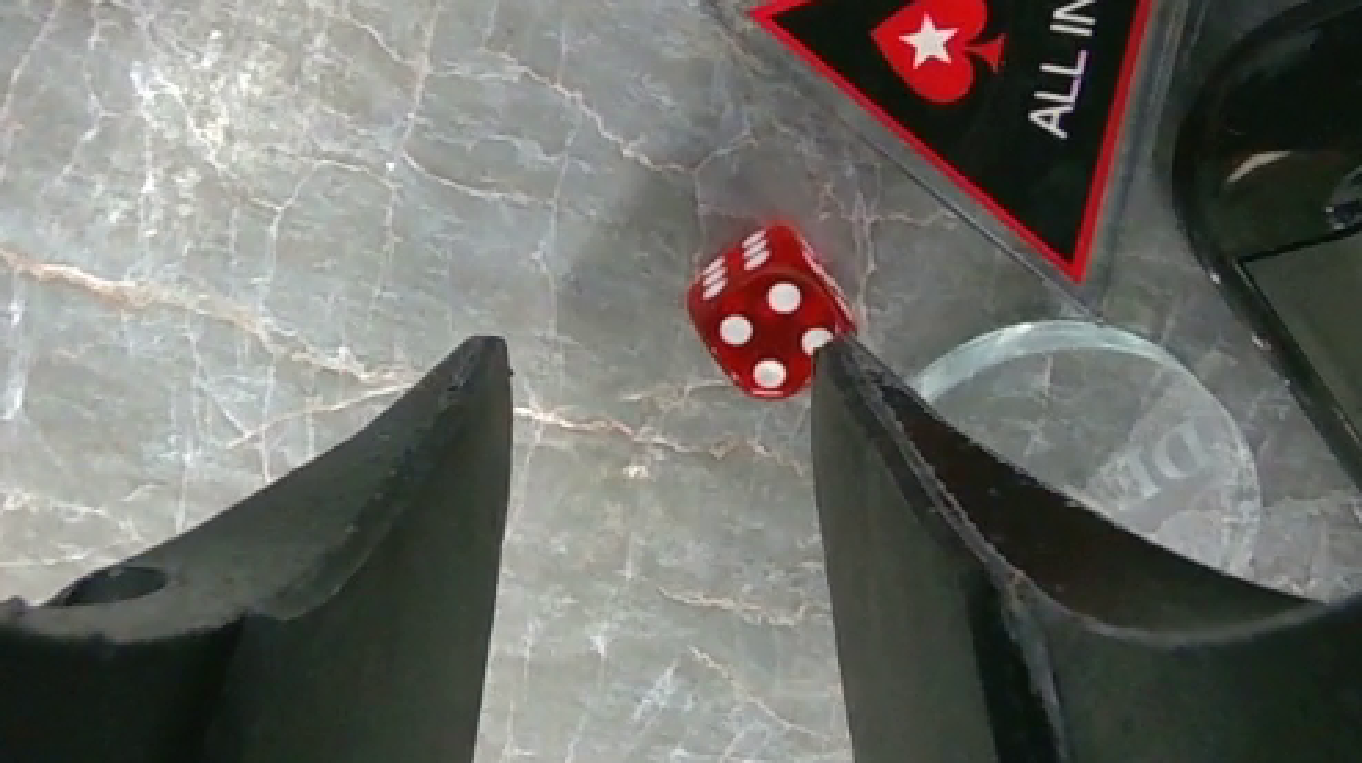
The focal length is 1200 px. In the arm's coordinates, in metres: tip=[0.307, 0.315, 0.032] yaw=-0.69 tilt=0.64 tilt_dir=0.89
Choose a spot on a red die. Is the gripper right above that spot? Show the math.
Red die: at (770, 309)
Spot straight below the gripper: (662, 300)
Gap right in the picture ~ 0.015 m
Gap up in the picture ~ 0.002 m
Picture right, in the arm's axes = (cos(yaw), sin(yaw)) = (cos(-0.69), sin(-0.69)) = (0.771, -0.637)
Picture up, in the arm's axes = (-sin(yaw), cos(yaw)) = (0.637, 0.771)
Move = gap right * picture right + gap up * picture up = 0.015 * (0.771, -0.637) + 0.002 * (0.637, 0.771) = (0.013, -0.008) m
New position = tip + move = (0.307, 0.315) + (0.013, -0.008) = (0.320, 0.307) m
Distance to move = sqrt(0.013**2 + (-0.008)**2) = 0.015 m
Lined up (within 0.02 m)? 0.015 < 0.02, so yes
